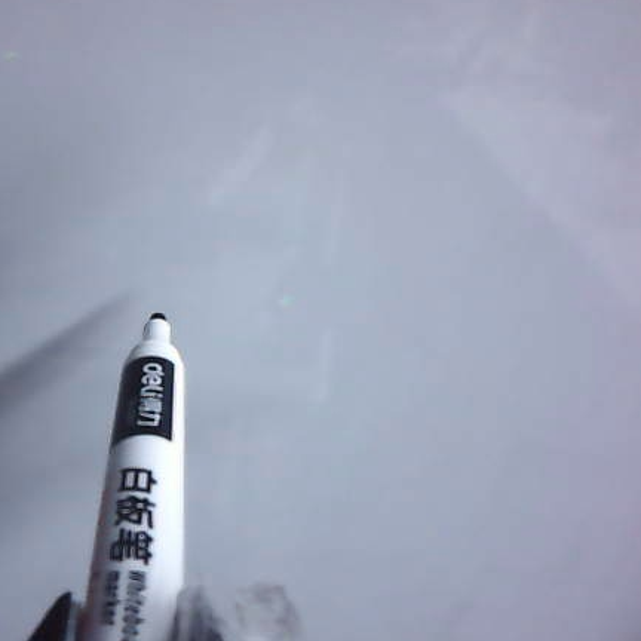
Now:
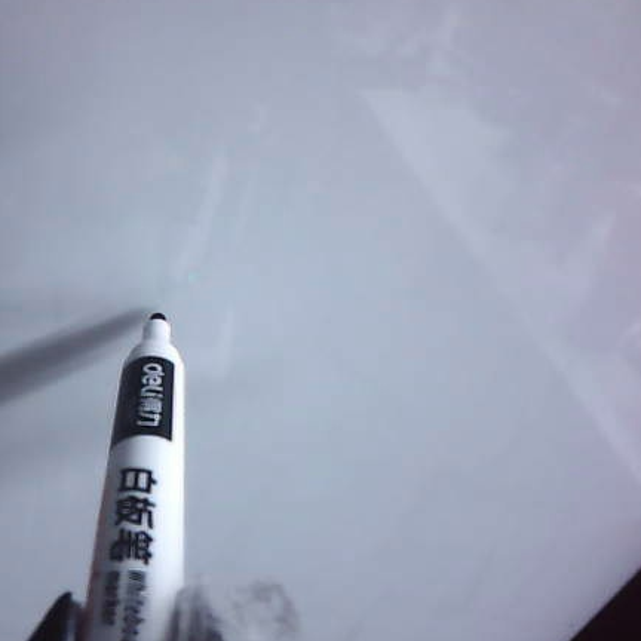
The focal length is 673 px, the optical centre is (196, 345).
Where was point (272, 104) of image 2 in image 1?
[324, 132]
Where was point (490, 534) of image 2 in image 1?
[586, 504]
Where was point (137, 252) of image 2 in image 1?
[224, 271]
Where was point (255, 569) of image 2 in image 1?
[361, 554]
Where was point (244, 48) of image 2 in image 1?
[295, 91]
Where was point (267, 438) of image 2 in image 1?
[357, 426]
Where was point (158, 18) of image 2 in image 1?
[223, 78]
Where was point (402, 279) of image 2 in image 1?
[461, 267]
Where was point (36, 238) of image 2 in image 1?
[140, 268]
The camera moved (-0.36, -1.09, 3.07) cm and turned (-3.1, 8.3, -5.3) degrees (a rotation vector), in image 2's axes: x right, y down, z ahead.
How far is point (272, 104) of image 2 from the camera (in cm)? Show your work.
Same point in image 1: (324, 132)
Lens distortion: small
Without the rotation = (324, 132) rotated by (3.1, -8.3, 5.3) degrees = (247, 104)
Disparity in x = 247 - 272 = -25 px
Pixels from centre = 247 - 196 = 51 px
Depth = (focal length * move right - pixels from centre * move ahead) / disparity = (673 * (-0.36) - 51 * 3.07) / (-25) = (-242.28 - 156.57) / (-25) = -398.85 / (-25) = 16.0 cm
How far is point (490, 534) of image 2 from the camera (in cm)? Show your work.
Same point in image 1: (586, 504)
Lens distortion: small
Without the rotation = (586, 504) rotated by (3.1, -8.3, 5.3) degrees = (448, 485)
Disparity in y = 485 - 534 = -49 px
Pixels from centre = 485 - 345 = 140 px
Depth = (focal length * move down - pixels from centre * move ahead) / disparity = (673 * (-1.09) - 140 * 3.07) / (-49) = (-733.57 - 429.8) / (-49) = -1163.37 / (-49) = 23.7 cm
